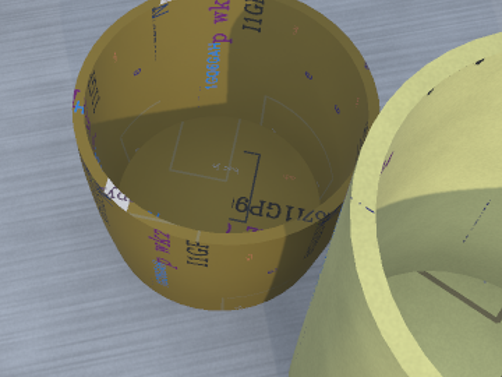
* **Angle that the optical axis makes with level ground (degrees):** 62
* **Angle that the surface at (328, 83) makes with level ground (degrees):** 86
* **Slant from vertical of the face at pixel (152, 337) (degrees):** 90
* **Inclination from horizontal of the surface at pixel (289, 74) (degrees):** 85
